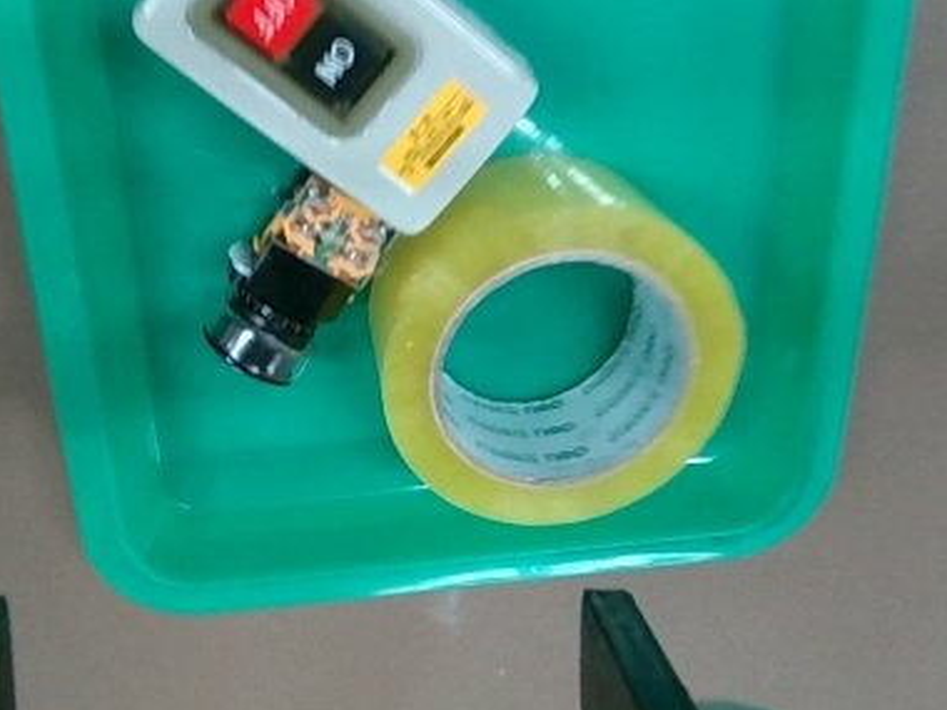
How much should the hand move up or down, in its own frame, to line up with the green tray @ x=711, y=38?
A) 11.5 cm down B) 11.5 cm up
B
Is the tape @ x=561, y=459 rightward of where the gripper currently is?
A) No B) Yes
B
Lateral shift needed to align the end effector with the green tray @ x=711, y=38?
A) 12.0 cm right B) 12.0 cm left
A
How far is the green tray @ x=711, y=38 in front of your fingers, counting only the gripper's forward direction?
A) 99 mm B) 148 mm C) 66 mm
B
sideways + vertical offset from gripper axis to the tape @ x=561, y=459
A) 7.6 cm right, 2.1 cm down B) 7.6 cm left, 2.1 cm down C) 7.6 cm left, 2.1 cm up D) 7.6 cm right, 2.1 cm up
A
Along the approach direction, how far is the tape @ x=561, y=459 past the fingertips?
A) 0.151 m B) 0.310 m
A
